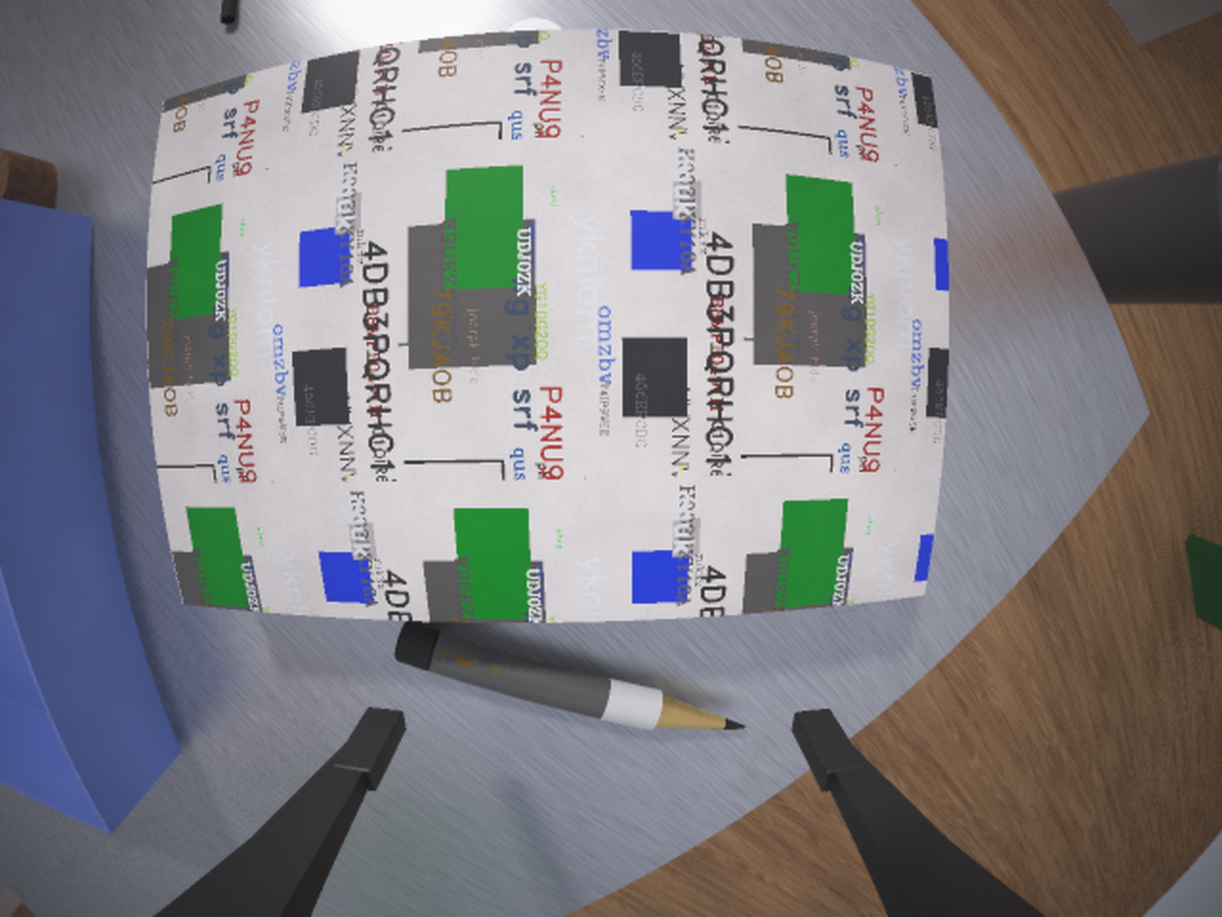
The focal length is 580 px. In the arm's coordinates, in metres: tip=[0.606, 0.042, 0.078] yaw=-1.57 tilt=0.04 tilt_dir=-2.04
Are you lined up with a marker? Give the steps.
Marker: at (548, 682)
Spot straight below the gripper: (592, 633)
Offset right in the picture ≈ -0.015 m
Offset up in the picture ≈ -0.012 m
Picture right, in the arm's axes = (cos(yaw), sin(yaw)) = (cos(-1.57), sin(-1.57)) = (0.001, -1.000)
Picture up, in the arm's axes = (-sin(yaw), cos(yaw)) = (1.000, 0.001)
Move = offset right * picture right + offset up * picture up = -0.015 * (0.001, -1.000) + (-0.012) * (1.000, 0.001) = (-0.012, 0.015) m
Goal = tip + move = (0.606, 0.042) + (-0.012, 0.015) = (0.594, 0.057) m
Length of the move = sqrt((-0.012)^2 + 0.015^2) = 0.019 m
Lined up (within 0.02 m)? 0.019 < 0.02, so yes
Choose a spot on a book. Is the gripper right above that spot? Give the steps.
Book: at (550, 331)
Spot straight below the gripper: (592, 633)
Offset right in the picture ≈ -0.012 m
Offset up in the picture ≈ 0.100 m
Picture right, in the arm's axes = (cos(yaw), sin(yaw)) = (cos(-1.57), sin(-1.57)) = (0.001, -1.000)
Picture up, in the arm's axes = (-sin(yaw), cos(yaw)) = (1.000, 0.001)
Move = offset right * picture right + offset up * picture up = -0.012 * (0.001, -1.000) + 0.100 * (1.000, 0.001) = (0.100, 0.012) m
Goal = tip + move = (0.606, 0.042) + (0.100, 0.012) = (0.706, 0.054) m
Length of the move = sqrt(0.100^2 + 0.012^2) = 0.101 m
Lined up (within 0.02 m)? 0.101 >= 0.02, so no
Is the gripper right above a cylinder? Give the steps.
Cylinder: at (29, 180)
Spot straight below the gripper: (592, 633)
Offset right in the picture ≈ -0.236 m
Offset up in the picture ≈ 0.183 m
Picture right, in the arm's axes = (cos(yaw), sin(yaw)) = (cos(-1.57), sin(-1.57)) = (0.001, -1.000)
Picture up, in the arm's axes = (-sin(yaw), cos(yaw)) = (1.000, 0.001)
Move = offset right * picture right + offset up * picture up = -0.236 * (0.001, -1.000) + 0.183 * (1.000, 0.001) = (0.183, 0.236) m
Goal = tip + move = (0.606, 0.042) + (0.183, 0.236) = (0.789, 0.278) m
Length of the move = sqrt(0.183^2 + 0.236^2) = 0.299 m
Lined up (within 0.02 m)? 0.299 >= 0.02, so no
